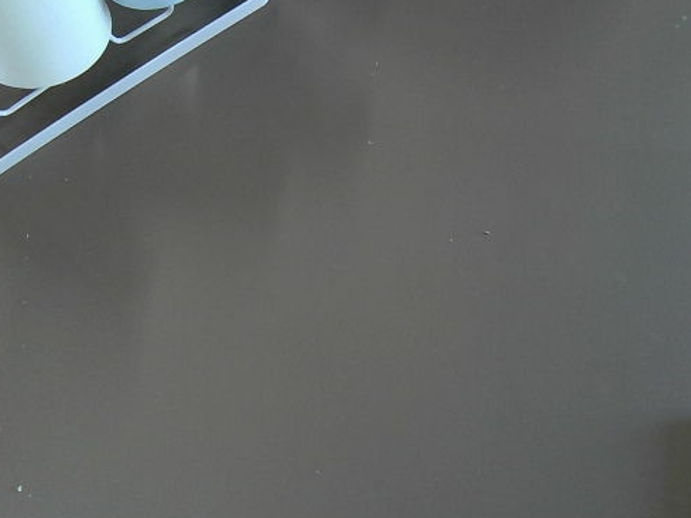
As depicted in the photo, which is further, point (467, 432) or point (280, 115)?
point (280, 115)

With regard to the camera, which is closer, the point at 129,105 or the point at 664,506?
the point at 664,506

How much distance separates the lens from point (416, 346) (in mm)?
394

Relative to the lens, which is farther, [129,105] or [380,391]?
[129,105]

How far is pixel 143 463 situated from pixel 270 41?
27.4cm

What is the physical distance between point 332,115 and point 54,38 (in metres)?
0.168

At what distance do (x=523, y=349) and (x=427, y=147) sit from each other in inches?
5.30

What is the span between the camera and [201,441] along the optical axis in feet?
1.286

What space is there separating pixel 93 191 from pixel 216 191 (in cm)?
7.9

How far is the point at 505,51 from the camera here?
1.357 ft

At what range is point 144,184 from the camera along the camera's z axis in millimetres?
412

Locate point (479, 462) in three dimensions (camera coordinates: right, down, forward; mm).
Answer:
(77, 117, 385)

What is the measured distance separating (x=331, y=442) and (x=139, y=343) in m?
0.131

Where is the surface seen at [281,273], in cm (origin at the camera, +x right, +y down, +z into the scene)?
(-3.9, 0.9, 40.2)

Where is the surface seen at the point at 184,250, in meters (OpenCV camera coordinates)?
(-0.100, -0.005, 0.406)

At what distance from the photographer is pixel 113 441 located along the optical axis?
0.394m

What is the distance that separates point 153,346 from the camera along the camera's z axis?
0.400 m

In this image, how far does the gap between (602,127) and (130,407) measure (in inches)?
13.14

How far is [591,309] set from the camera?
393 mm

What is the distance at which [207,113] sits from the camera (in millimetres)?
416

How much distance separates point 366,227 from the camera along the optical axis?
0.404 m
